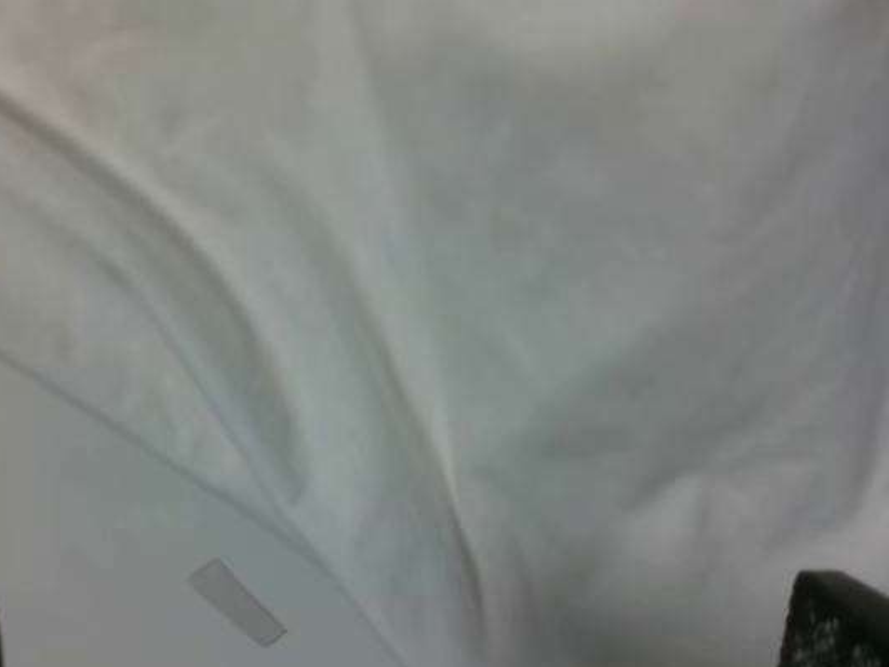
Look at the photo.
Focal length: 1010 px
Operator: How far does the hand need to go straight ahead to be even with the cloth at 455,326 in centimeters? Reply in plain English.
Robot: 12.5 cm.
Operator: Compared with the jaws, is the cloth at 455,326 on the left or the right? Reply in plain English.
Robot: Right, I think.
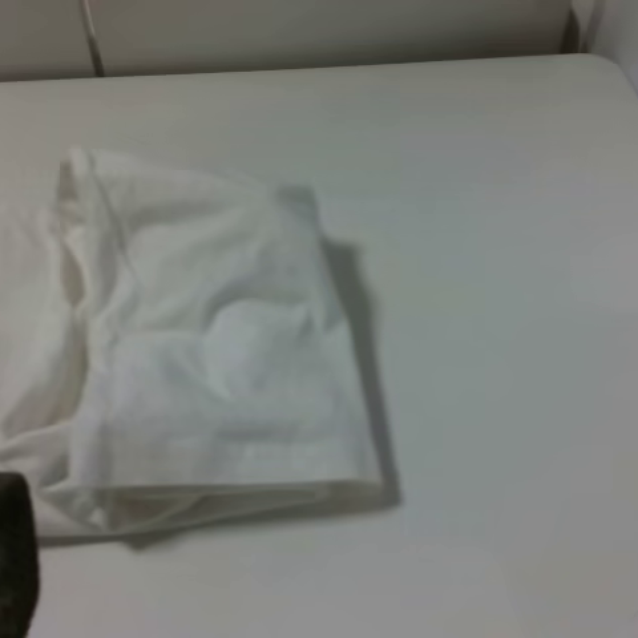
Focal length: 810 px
Operator: How far does the hand need to go straight ahead to be even with the shirt at 210,360 in centimeters? Reply in plain English.
Robot: 29.5 cm.
Operator: Compared with the jaws, is the shirt at 210,360 on the left or the right? Reply in plain English.
Robot: Left, I think.
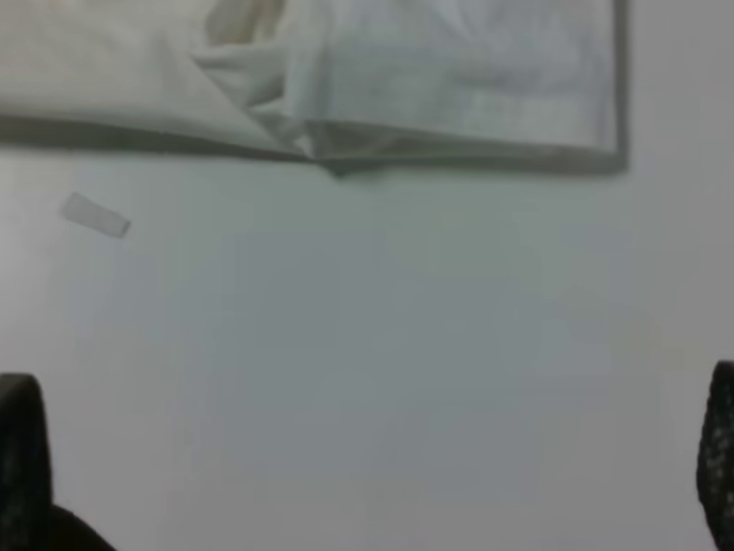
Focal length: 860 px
Operator: How far does the hand need to go straight ahead to be even with the rumpled white short sleeve at 315,0 in centimeters? Reply in plain English.
Robot: 26.9 cm.
